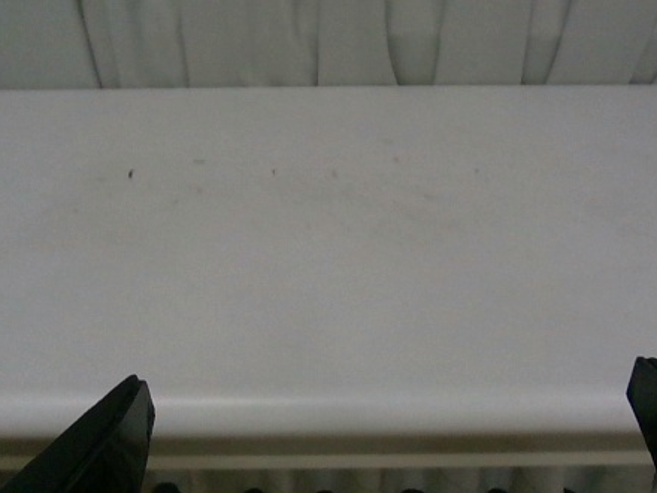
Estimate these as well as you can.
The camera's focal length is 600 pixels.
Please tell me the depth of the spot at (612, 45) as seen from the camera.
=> It's about 62.9 centimetres away.
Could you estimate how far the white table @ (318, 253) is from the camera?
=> The depth is 42.4 centimetres.
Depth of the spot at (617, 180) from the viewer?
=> The depth is 51.0 centimetres.
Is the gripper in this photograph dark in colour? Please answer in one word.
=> Yes
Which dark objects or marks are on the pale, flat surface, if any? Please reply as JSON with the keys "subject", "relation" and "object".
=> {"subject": "small dark specks", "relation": "on", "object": "pale flat surface"}
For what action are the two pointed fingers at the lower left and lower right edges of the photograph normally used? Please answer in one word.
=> Gripping
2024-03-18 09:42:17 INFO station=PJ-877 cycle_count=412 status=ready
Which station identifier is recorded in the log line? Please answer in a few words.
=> Station PJ-877
